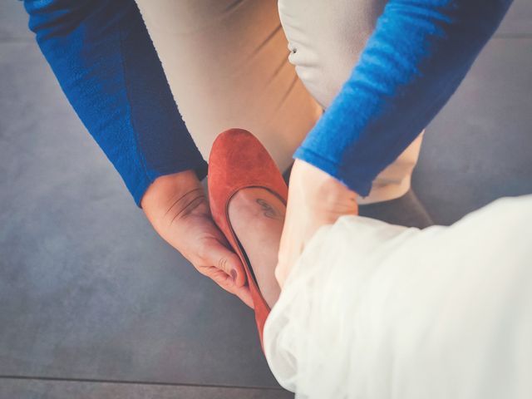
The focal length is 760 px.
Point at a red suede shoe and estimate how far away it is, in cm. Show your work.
Pixel: (238, 175)
Edge pixels: (236, 129), (261, 343)
Apparent span = sqrt((261 - 236)^2 + (343 - 129)^2) = 215 px
Physical span: about 22.0 cm
Distance from the camera = focal length * physical span / apparent span = 760 * 22.0 / 215 = 77.8 cm
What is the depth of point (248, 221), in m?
0.737
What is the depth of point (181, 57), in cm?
81.2
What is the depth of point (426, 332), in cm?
49.6
